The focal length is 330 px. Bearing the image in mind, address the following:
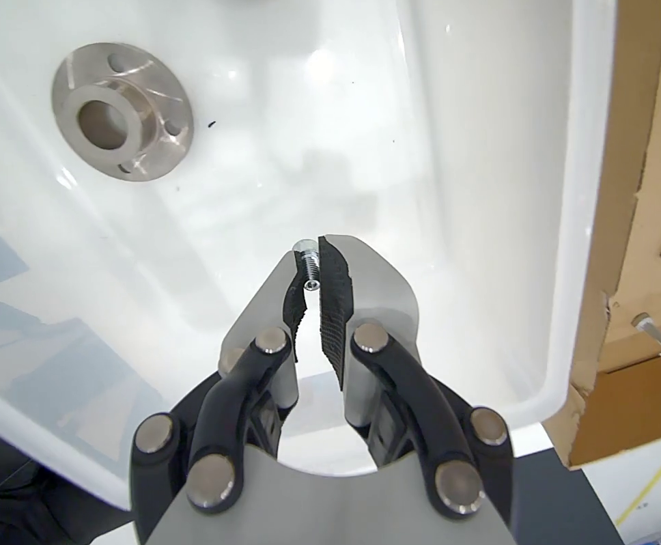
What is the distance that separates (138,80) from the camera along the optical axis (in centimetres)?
12.5

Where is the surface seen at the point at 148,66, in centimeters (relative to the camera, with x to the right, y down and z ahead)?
(-7.3, -8.2, 12.5)

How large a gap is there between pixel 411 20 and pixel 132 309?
218 mm

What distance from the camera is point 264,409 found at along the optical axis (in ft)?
0.268

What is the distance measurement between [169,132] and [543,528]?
102.7 centimetres

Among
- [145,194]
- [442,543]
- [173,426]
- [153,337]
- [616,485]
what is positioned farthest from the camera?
[616,485]

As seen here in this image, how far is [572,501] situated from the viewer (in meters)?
0.742

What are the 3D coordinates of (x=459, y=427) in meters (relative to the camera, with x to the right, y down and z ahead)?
(0.027, 0.033, 0.069)

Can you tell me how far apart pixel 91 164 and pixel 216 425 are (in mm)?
132

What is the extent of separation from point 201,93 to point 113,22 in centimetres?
4.0

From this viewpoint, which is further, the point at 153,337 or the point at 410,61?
the point at 153,337

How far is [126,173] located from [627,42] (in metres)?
0.196

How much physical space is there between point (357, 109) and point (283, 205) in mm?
60

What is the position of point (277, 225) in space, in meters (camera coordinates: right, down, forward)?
(-0.031, -0.026, 0.178)

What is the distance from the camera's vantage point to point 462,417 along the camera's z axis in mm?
75

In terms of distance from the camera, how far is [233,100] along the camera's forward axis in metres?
0.139

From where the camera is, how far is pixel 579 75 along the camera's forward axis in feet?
0.192

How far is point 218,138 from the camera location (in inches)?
5.87

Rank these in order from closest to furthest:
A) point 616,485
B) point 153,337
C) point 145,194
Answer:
point 145,194 < point 153,337 < point 616,485

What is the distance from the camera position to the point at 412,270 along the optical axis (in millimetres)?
202

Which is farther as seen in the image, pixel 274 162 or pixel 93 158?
pixel 274 162

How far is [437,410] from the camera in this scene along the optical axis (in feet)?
0.234

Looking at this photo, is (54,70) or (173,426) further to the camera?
(54,70)
